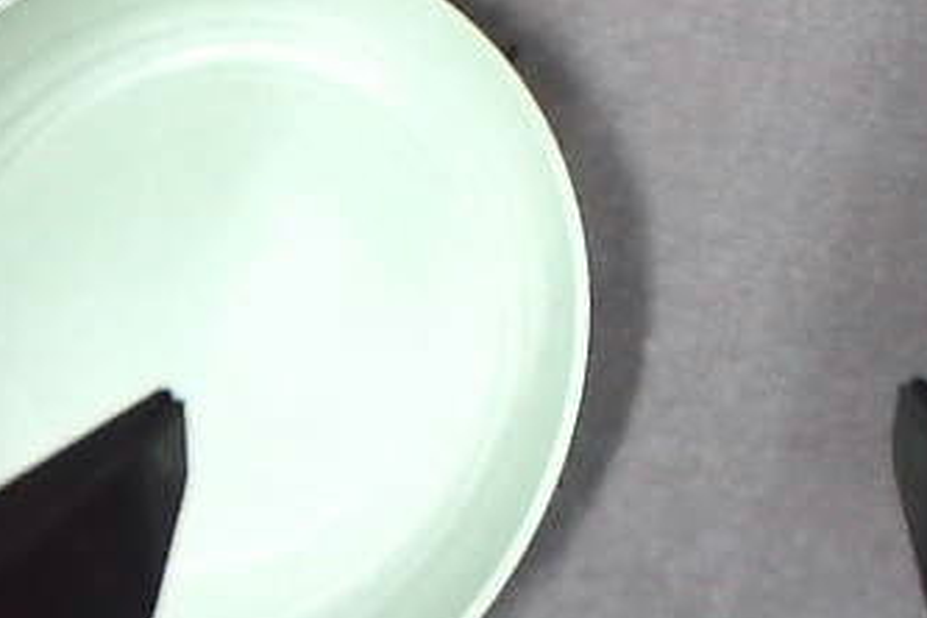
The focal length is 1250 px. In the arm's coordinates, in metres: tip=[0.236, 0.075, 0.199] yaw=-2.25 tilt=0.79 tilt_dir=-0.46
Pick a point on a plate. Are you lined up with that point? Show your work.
Plate: at (229, 171)
Where the gripper would land if it went straight down: (700, 557)
Gap right in the picture ≈ -0.117 m
Gap up in the picture ≈ 0.094 m
Picture right, in the arm's axes = (cos(yaw), sin(yaw)) = (cos(-2.25), sin(-2.25)) = (-0.628, -0.778)
Picture up, in the arm's axes = (-sin(yaw), cos(yaw)) = (0.778, -0.628)
Move = gap right × picture right + gap up × picture up = -0.117 × (-0.628, -0.778) + 0.094 × (0.778, -0.628) = (0.147, 0.032) m
New position = tip + move = (0.236, 0.075) + (0.147, 0.032) = (0.383, 0.107) m
Length of the move = √(0.147² + 0.032²) = 0.150 m
Lined up (within 0.02 m)? 0.150 ≥ 0.02, so no
